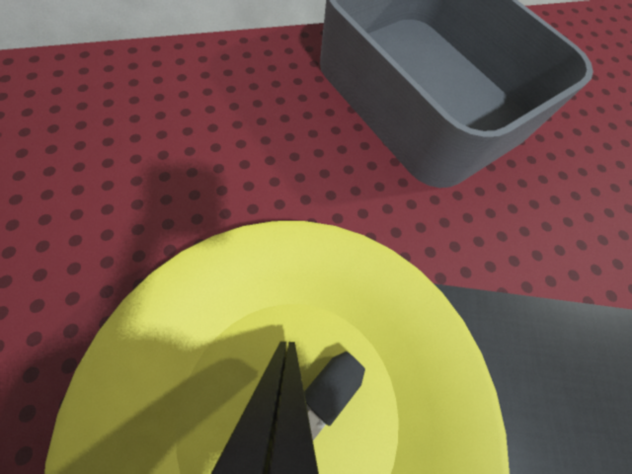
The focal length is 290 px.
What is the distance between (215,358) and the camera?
130mm

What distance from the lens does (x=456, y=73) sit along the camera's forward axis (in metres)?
0.21

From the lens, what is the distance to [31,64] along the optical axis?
189mm

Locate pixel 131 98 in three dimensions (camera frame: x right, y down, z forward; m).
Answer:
(-0.116, -0.087, 0.185)

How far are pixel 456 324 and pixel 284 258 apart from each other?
0.08 metres

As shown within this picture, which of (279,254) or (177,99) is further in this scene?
(177,99)

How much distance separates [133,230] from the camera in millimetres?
153

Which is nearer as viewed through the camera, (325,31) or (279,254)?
(279,254)

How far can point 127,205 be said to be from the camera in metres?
0.16

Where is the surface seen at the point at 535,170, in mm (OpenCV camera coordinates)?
(140, -42, 187)

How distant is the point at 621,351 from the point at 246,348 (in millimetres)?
186

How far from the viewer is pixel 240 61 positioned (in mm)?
203

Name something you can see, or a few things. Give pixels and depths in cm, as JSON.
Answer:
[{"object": "tray", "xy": [458, 68], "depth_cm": 21.2}, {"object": "plug", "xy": [333, 390], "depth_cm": 11.7}, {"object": "plate", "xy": [227, 334], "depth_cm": 13.4}]

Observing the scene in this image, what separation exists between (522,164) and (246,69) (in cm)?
19.2

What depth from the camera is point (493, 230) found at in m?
0.17

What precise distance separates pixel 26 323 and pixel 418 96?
0.694 ft

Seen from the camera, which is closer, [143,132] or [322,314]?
[322,314]

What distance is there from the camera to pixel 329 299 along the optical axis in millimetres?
141
